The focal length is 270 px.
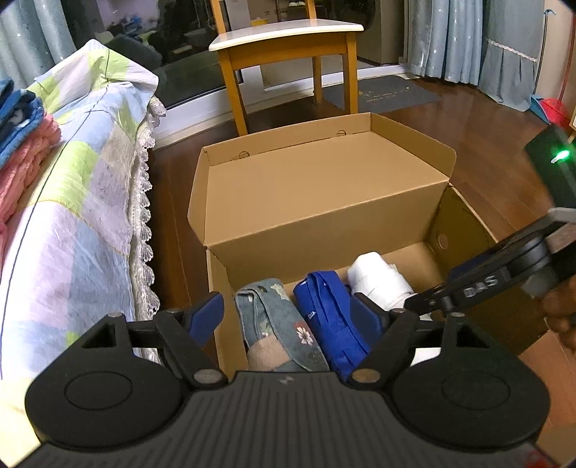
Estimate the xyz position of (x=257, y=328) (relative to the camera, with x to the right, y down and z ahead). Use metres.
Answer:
(-0.032, 0.095, 0.259)

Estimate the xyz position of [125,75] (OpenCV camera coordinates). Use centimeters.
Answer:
(-47.8, -46.4, 57.3)

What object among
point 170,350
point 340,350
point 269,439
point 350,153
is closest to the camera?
point 269,439

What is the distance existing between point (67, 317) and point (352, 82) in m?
0.785

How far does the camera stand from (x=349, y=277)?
12.15 inches

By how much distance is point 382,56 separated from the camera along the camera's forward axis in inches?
52.67

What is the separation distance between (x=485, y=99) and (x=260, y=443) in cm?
170.3

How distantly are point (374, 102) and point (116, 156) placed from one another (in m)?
1.006

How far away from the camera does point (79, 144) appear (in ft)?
1.021

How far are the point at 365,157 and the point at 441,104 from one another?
976 mm

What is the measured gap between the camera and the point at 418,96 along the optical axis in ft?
3.416

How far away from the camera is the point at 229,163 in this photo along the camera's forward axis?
0.432m

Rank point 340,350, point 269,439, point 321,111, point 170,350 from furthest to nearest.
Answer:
point 321,111 > point 340,350 > point 170,350 > point 269,439

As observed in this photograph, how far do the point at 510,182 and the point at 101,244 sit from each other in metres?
1.019

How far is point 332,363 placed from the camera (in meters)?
0.239

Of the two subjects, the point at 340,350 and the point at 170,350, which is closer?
the point at 170,350

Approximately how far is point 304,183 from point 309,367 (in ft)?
0.727

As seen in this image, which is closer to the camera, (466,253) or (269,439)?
(269,439)

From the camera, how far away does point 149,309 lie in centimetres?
34.5

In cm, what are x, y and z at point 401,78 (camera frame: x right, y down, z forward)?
(62.9, -86.8, 121.5)

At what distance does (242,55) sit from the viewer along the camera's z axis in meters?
0.539

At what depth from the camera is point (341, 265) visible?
14.15 inches
